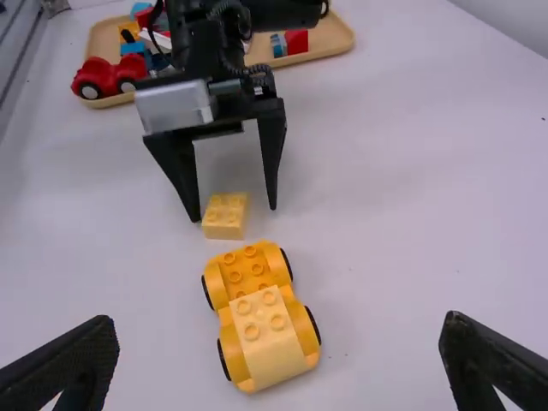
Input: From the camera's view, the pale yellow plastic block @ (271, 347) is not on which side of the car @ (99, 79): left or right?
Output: Left
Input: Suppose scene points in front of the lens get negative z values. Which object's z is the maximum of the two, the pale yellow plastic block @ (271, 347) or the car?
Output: The pale yellow plastic block
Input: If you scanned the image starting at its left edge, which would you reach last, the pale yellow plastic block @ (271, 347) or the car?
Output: The pale yellow plastic block
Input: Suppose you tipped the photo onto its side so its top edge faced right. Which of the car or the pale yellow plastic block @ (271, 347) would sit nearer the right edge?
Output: The car
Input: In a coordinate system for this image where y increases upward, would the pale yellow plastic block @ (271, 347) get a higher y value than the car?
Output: No
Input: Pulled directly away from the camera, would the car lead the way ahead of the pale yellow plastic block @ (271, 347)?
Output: Yes
